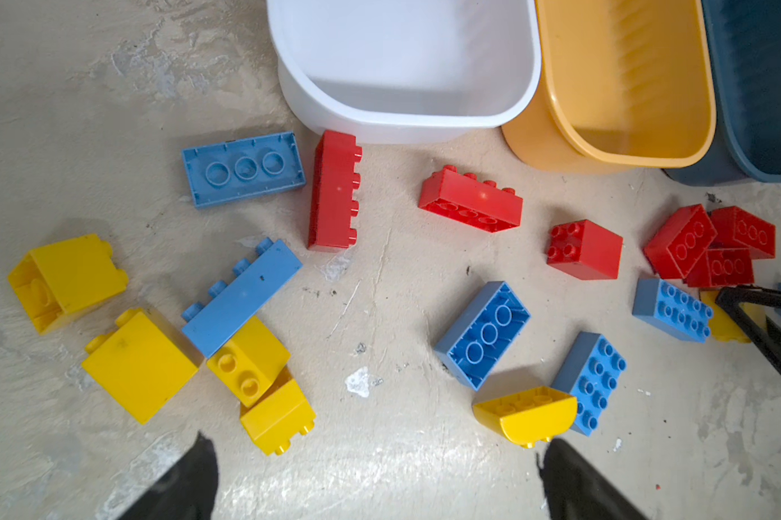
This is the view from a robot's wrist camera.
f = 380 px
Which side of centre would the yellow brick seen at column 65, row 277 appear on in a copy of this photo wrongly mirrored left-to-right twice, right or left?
left

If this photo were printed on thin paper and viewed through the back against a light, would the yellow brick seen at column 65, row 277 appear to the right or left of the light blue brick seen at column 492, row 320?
right

